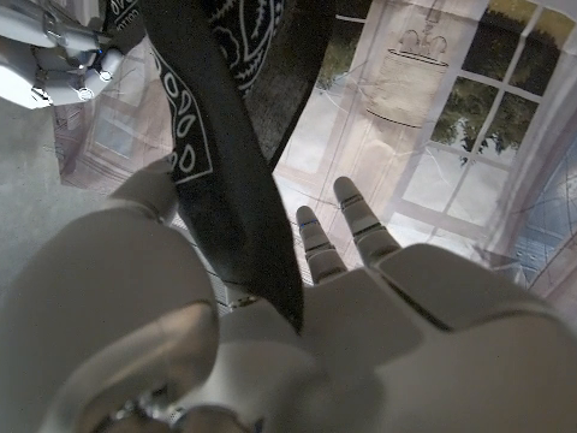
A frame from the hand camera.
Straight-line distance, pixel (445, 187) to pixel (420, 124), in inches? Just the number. 5.1
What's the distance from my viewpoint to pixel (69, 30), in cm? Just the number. 23.6
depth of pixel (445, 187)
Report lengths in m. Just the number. 0.602
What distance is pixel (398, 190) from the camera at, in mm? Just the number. 616
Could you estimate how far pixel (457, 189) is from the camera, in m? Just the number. 0.601
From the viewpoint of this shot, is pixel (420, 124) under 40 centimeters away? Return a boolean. False
